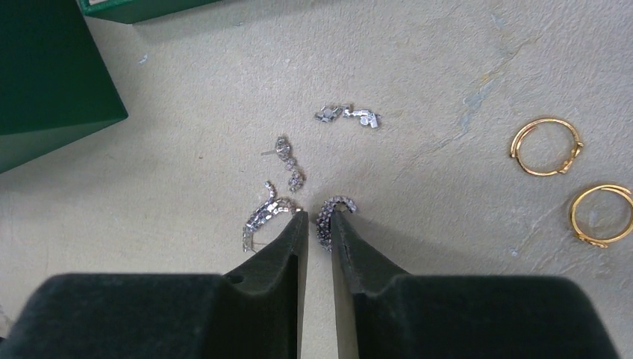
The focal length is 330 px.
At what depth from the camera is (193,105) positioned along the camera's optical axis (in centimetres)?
15.6

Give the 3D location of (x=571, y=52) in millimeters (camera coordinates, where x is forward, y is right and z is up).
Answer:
(109, 85, 45)

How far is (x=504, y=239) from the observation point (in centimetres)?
13.4

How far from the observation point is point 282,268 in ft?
0.269

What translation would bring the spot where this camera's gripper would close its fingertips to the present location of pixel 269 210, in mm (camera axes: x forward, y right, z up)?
(12, -25, 3)

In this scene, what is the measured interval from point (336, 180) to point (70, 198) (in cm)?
17.2

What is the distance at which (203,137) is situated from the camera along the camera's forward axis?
160mm

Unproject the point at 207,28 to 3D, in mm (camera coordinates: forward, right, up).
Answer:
(143, -51, 70)

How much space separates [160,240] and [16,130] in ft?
0.290

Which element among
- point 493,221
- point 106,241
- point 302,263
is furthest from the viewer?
point 106,241

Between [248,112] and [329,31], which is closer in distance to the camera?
[329,31]

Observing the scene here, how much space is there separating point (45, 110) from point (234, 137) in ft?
0.251

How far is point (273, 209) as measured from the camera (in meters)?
0.161

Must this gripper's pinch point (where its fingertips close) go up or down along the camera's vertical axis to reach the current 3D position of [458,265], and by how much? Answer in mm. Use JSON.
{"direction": "down", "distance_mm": 20}

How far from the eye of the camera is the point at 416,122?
0.130 m

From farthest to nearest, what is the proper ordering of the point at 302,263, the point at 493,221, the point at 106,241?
1. the point at 106,241
2. the point at 493,221
3. the point at 302,263

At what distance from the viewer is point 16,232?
22.6cm

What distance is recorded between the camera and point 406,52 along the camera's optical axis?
12.4cm

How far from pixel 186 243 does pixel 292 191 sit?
0.252ft

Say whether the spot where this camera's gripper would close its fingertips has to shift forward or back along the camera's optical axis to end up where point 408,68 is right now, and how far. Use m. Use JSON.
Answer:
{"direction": "back", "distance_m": 0.025}

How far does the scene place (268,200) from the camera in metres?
0.160

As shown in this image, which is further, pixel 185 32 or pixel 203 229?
pixel 203 229

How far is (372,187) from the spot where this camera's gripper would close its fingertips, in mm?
28

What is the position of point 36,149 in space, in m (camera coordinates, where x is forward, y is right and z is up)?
(0.165, -0.148, 0.018)

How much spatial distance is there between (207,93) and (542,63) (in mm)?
137

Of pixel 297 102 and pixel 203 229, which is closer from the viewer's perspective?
pixel 297 102

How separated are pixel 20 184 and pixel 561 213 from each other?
0.303 meters
